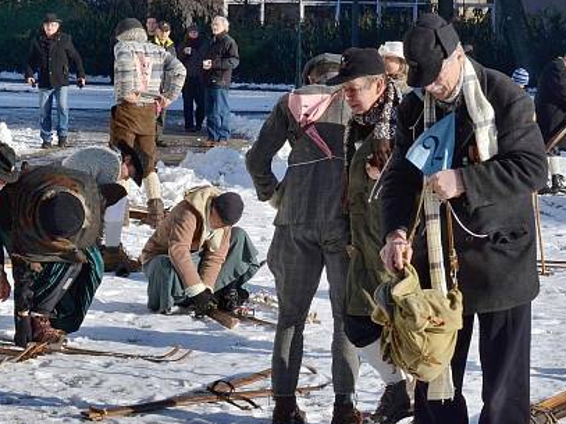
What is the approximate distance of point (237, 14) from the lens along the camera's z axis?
4894cm

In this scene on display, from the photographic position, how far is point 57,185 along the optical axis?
927cm

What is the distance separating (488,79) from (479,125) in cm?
20

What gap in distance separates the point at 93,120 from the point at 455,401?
2165 centimetres

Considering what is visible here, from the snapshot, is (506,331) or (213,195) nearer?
(506,331)

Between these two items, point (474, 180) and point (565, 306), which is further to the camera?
point (565, 306)

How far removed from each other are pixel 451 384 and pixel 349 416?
1710mm

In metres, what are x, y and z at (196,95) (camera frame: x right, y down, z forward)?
(-1.29, -1.75, 26.14)

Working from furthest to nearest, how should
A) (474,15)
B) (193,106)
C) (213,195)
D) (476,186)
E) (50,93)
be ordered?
(474,15) > (193,106) > (50,93) > (213,195) > (476,186)

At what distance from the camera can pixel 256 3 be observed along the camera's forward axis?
161ft

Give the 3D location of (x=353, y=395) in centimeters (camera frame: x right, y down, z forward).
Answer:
(32, 84, 795)

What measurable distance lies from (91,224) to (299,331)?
1882 mm

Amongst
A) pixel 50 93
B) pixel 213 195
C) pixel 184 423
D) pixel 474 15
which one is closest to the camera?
pixel 184 423

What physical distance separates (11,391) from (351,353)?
1.82 meters

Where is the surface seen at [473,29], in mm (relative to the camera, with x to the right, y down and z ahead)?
(4423, -4236, 40929)

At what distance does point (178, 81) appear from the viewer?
15.2m

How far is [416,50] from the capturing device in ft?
19.7

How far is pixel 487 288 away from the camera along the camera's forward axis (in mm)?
6182

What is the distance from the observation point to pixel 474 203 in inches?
238

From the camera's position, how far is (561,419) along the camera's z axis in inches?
319

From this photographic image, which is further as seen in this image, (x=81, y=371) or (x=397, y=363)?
(x=81, y=371)

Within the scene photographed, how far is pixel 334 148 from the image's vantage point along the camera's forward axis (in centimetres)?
781

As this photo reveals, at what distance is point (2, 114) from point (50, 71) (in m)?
5.43
